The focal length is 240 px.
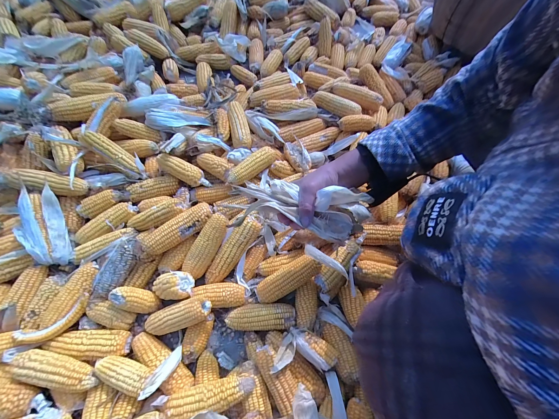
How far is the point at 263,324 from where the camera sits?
0.487 m

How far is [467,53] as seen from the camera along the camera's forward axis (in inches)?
30.13

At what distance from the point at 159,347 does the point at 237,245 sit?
246mm

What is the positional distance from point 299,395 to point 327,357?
0.286 feet

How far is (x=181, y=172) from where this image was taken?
1.966 feet

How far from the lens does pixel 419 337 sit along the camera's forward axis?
154 mm

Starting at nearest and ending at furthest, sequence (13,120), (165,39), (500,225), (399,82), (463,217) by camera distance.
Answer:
1. (500,225)
2. (463,217)
3. (13,120)
4. (399,82)
5. (165,39)

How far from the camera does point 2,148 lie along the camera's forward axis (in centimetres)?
58.8

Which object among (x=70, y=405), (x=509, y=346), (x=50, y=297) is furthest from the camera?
(x=50, y=297)

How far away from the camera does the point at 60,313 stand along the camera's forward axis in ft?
1.594

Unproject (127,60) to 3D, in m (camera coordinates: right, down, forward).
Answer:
(-0.520, -0.509, 0.826)

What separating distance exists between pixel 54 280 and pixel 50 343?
0.126 m

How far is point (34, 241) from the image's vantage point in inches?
20.55

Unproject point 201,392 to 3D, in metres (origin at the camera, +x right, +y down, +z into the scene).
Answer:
(-0.130, 0.302, 0.398)

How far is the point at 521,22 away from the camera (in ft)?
0.819

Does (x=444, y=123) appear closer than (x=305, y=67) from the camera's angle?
Yes

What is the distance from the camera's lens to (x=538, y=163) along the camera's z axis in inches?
7.23

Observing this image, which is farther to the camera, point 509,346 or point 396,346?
point 396,346

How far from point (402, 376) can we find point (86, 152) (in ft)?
2.604

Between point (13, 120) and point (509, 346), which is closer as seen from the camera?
point (509, 346)

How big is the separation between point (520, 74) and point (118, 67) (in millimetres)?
1043

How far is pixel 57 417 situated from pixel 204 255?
0.341 meters

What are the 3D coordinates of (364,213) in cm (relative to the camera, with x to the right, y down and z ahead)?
(13.2, 0.6, 37.4)
